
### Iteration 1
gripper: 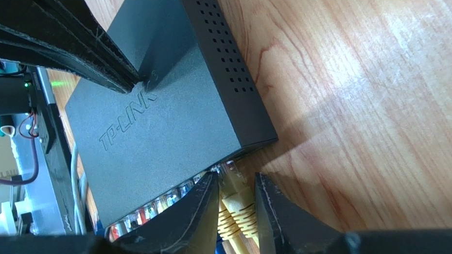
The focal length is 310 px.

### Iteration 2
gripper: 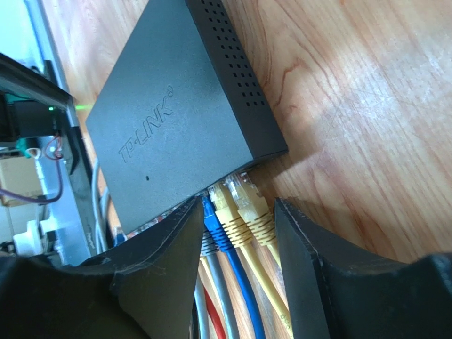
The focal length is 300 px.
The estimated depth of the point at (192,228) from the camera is 12.0 cm.
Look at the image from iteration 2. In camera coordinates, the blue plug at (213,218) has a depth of 16.5 cm.
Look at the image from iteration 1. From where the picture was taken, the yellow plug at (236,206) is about 14.4 cm away.
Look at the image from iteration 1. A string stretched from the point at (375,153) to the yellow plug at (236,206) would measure 6.6 cm.
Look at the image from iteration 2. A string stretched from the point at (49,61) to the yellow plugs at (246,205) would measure 55.1 cm.
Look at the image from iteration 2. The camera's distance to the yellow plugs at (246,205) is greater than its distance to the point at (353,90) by 3.7 cm.
